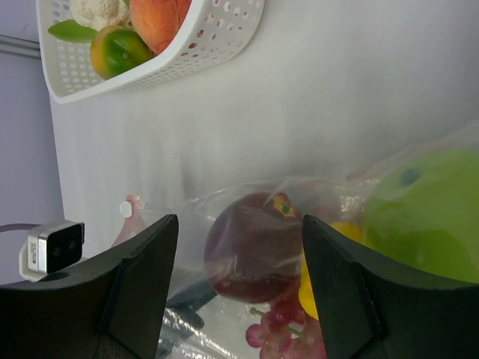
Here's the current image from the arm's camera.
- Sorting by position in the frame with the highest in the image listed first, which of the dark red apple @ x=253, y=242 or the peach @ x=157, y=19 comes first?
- The peach.
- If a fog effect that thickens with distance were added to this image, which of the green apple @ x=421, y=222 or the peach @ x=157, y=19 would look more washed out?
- The peach.
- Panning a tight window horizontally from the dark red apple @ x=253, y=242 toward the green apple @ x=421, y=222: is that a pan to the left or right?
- Right.
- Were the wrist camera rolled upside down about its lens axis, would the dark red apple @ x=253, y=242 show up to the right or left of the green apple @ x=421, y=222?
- Right.
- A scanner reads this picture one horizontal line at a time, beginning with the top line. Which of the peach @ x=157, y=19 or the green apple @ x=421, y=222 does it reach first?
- The peach.
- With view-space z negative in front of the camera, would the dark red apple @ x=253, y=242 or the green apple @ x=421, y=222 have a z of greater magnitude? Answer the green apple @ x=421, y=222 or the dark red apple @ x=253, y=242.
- The dark red apple.
